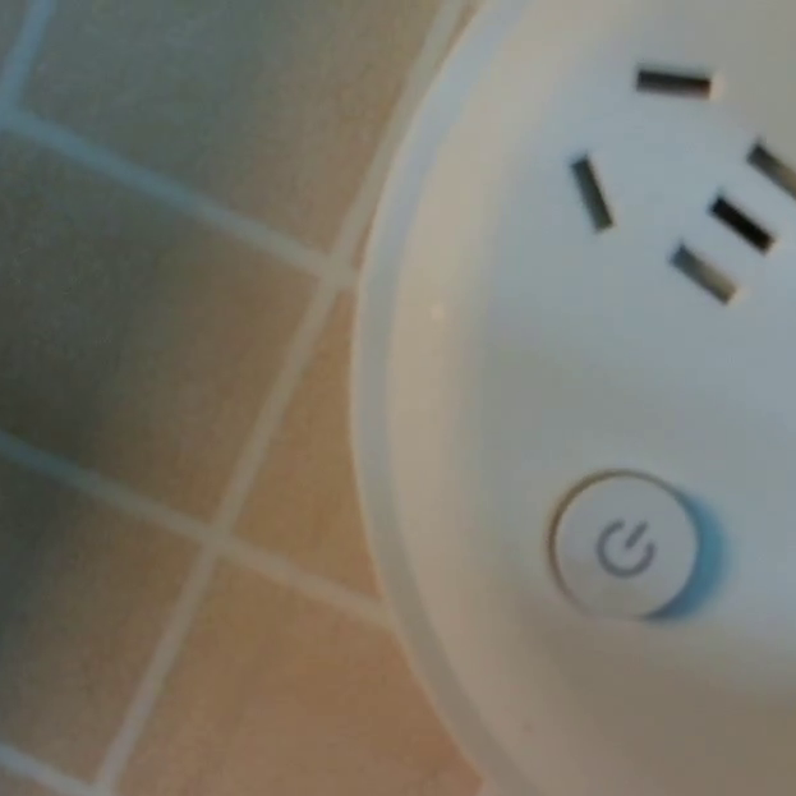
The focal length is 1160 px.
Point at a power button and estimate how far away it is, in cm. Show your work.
Position in the image: (624, 532)
Edges: (551, 545), (698, 545)
Size in the image = 698 - 551 = 147 px
Real size: about 1.5 cm
Distance = focal length * real size / size in the image = 1160 * 1.5 / 147 = 11.8 cm
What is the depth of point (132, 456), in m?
0.154
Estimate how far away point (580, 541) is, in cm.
12.2
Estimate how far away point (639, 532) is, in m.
0.122
